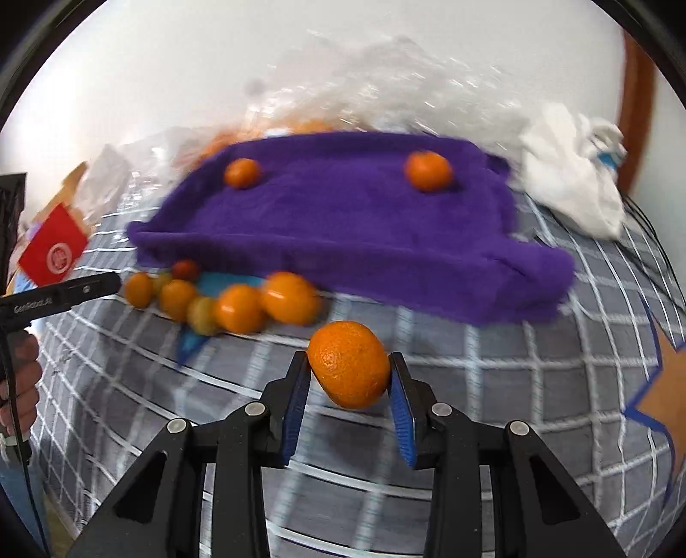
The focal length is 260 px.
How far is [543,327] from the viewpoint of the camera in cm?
14.0

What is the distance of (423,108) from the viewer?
0.295 metres

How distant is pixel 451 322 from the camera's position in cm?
15.6

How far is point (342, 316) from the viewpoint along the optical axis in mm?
169

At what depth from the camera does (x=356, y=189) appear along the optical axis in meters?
0.250

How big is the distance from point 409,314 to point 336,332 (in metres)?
0.073

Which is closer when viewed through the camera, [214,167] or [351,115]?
[214,167]

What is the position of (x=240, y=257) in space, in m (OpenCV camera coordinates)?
(-0.080, -0.026, 0.184)

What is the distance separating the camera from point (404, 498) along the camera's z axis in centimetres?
9.8

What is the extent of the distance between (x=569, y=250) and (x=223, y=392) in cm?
29.7

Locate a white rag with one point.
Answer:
(574, 189)

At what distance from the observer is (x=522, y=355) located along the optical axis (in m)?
0.133

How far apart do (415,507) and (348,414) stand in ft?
0.206

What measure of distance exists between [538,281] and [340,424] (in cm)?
13.9

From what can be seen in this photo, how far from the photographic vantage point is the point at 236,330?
0.159m

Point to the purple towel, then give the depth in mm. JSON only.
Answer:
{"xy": [364, 223], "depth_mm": 216}

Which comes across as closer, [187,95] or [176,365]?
[176,365]

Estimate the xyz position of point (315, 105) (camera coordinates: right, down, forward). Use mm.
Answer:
(-51, -295, 338)

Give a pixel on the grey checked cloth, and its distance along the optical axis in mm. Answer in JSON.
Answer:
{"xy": [536, 386], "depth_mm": 120}

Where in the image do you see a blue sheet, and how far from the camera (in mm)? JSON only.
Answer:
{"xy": [193, 343], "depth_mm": 167}

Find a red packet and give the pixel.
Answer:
(53, 253)

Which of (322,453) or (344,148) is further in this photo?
(344,148)
